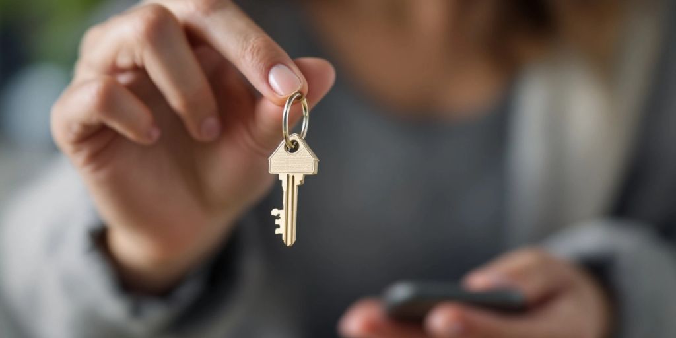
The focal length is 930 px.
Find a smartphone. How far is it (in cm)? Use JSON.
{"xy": [439, 292], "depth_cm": 63.8}
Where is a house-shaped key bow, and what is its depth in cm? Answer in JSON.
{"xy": [293, 159], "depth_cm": 46.4}
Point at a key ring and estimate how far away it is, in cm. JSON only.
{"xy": [286, 117], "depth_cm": 45.7}
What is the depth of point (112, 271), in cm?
62.9
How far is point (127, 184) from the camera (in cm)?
54.2
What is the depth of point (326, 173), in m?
0.88
